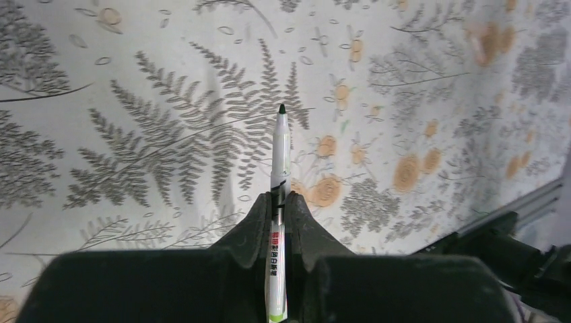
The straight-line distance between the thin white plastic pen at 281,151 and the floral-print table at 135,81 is 3.5 inches.
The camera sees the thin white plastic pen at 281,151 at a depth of 5.1 inches.
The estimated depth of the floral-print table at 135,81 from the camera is 6.0 inches.
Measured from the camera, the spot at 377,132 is 10.2 inches away.
